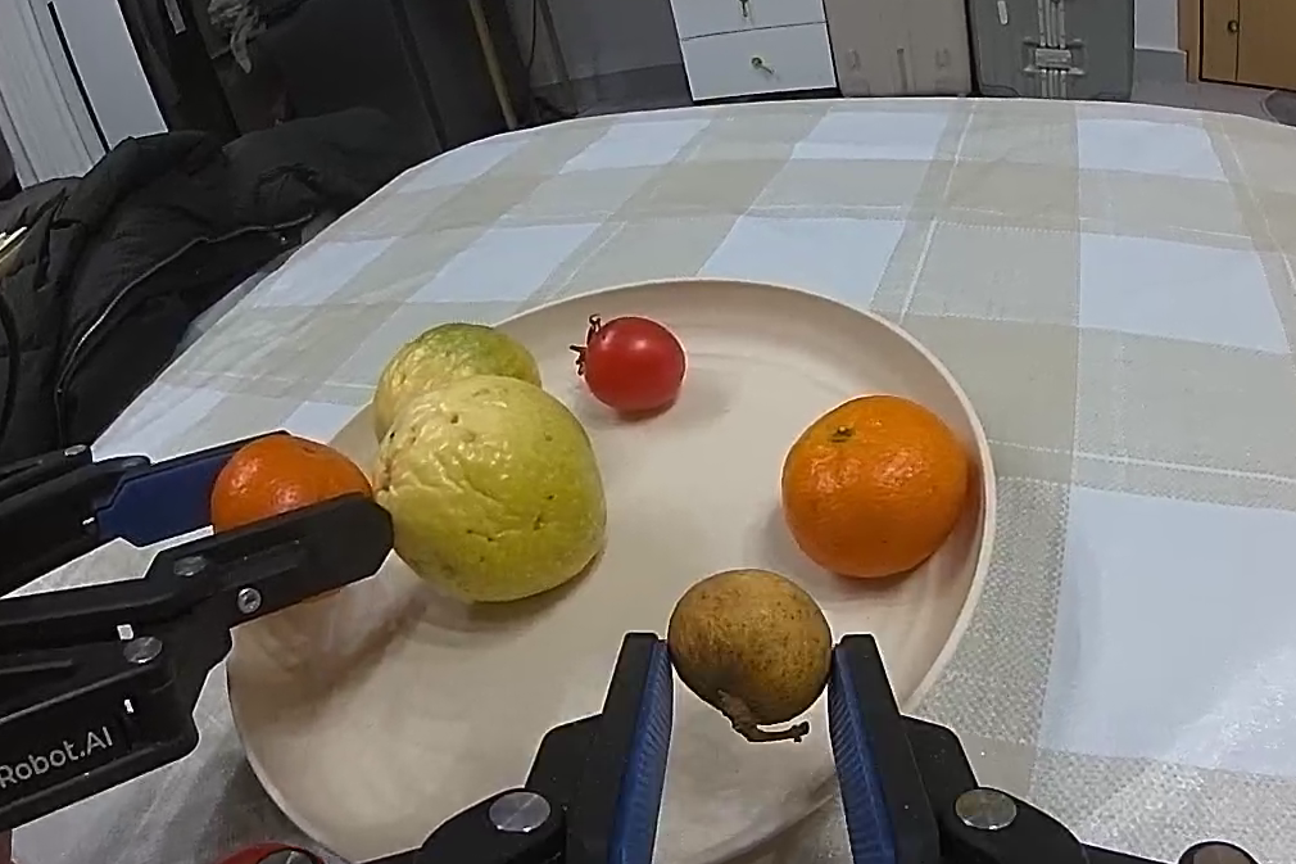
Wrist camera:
To crop the mandarin at (x=875, y=485) out of the photo while keeping the small brown round fruit at (x=750, y=643), which edge should you trim from: top or bottom?
Top
Would taping a card over the left half of the image leave the mandarin at (x=875, y=485) mostly uncovered?
Yes
Counting pixel rows from the top of the image, which of the mandarin at (x=875, y=485) or the small brown round fruit at (x=750, y=643) has the higher row index?
The small brown round fruit
